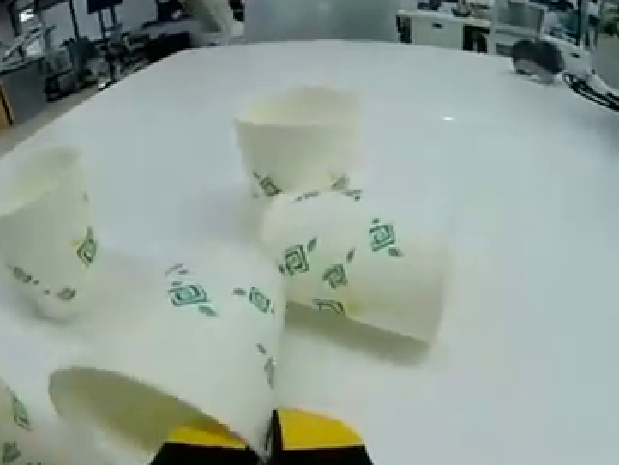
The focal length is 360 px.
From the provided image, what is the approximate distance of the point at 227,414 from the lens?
0.080m

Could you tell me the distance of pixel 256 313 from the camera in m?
0.115

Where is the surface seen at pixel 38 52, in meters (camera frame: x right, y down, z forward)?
(-3.518, -2.452, 3.314)

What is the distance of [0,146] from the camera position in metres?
2.512

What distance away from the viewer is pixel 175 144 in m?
0.362

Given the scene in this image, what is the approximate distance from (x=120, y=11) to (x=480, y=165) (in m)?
5.415

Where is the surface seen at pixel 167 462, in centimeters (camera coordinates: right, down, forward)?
(-3.2, 5.5, 6.8)

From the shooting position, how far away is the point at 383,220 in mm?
138

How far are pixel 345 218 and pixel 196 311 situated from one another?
0.235ft

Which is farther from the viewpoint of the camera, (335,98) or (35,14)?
(35,14)

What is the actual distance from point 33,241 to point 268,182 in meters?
0.128

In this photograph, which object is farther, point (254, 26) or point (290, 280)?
point (254, 26)

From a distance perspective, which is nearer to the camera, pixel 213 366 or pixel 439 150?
pixel 213 366

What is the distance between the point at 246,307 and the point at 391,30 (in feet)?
3.207

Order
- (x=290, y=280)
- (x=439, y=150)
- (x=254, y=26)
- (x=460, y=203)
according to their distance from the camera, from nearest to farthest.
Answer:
(x=290, y=280) < (x=460, y=203) < (x=439, y=150) < (x=254, y=26)

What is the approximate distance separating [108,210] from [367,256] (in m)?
0.230

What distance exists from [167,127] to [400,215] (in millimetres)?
365

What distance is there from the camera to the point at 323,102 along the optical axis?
203mm

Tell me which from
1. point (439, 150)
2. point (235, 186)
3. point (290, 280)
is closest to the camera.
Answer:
point (290, 280)

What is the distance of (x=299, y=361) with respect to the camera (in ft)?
0.521

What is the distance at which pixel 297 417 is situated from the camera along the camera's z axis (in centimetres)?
9.6

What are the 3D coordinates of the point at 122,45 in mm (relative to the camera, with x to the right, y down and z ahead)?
(-2297, -2404, 3652)

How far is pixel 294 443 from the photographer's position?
8.3 centimetres
